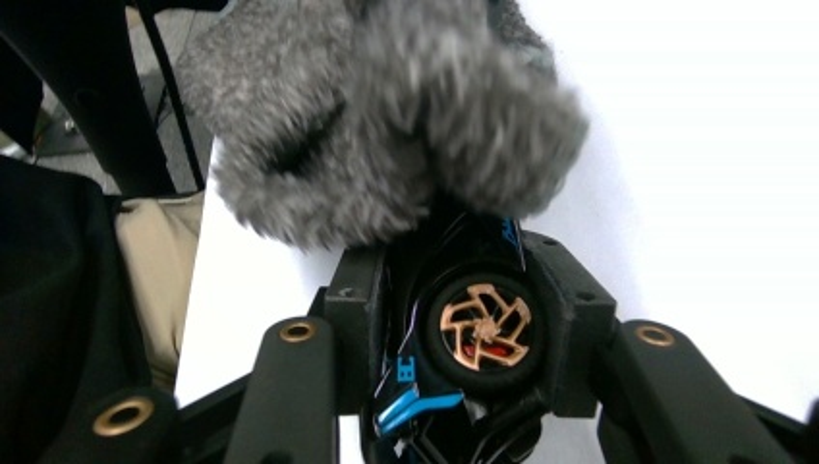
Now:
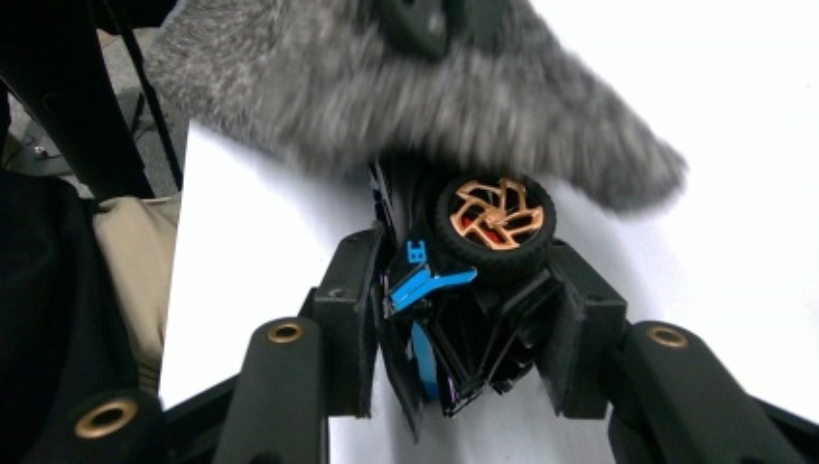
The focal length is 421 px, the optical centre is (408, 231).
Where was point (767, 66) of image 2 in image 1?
[797, 125]
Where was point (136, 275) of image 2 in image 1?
[153, 279]
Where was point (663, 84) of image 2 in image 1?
[686, 137]
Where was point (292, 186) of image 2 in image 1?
hidden
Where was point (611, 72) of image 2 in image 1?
[634, 120]
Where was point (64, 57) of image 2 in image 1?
[96, 55]
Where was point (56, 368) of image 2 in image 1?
[76, 372]
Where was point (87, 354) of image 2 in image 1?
[105, 360]
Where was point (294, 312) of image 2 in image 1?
hidden
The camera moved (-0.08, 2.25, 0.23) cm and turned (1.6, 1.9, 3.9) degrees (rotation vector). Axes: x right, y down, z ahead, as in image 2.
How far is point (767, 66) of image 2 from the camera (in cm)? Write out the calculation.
Same point in image 1: (797, 125)
Lens distortion: small
Corrected for the turn = (797, 125) rotated by (-1.6, -1.9, -3.9) degrees = (762, 116)
Parallax in y = 116 - 66 = 50 px
Pixels from centre = 116 - 231 = -115 px
Depth = (focal length × move down - pixels from centre × move ahead) / parallax = (421 × 2.25 - (-115) × 0.23) / 50 = (947.25 - (-26.45)) / 50 = 973.7 / 50 = 19.5 cm
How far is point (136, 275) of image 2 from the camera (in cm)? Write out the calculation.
Same point in image 1: (153, 279)
Lens distortion: small
Corrected for the turn = (153, 279) rotated by (-1.6, -1.9, -3.9) degrees = (137, 310)
Parallax in y = 310 - 275 = 35 px
Pixels from centre = 310 - 231 = 79 px
Depth = (focal length × move down - pixels from centre × move ahead) / parallax = (421 × 2.25 - 79 × 0.23) / 35 = (947.25 - 18.17) / 35 = 929.08 / 35 = 26.5 cm
